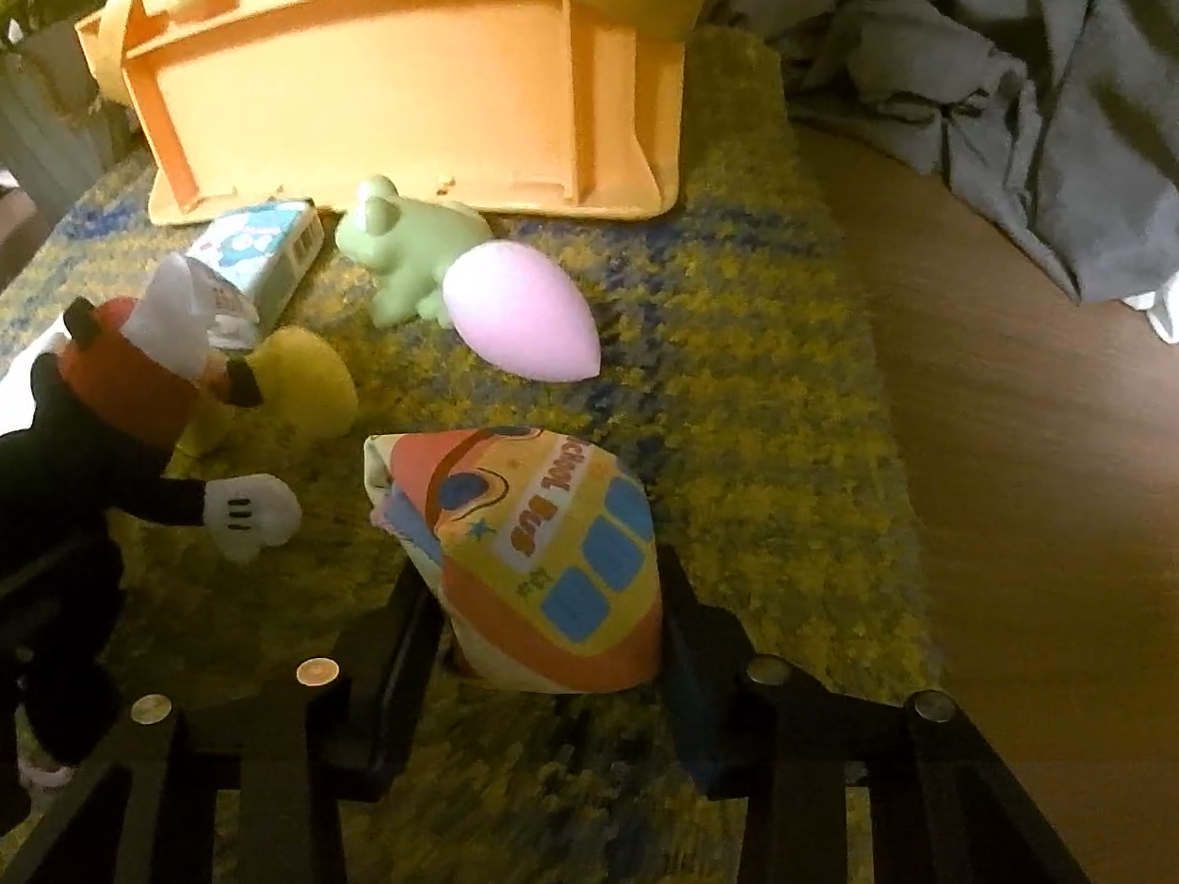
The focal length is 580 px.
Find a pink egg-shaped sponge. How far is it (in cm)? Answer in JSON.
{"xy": [512, 301], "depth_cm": 16.7}
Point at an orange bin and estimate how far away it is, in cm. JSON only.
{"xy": [314, 59], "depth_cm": 19.8}
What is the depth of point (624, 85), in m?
0.19
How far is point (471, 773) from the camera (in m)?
0.11
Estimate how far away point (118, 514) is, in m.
0.15
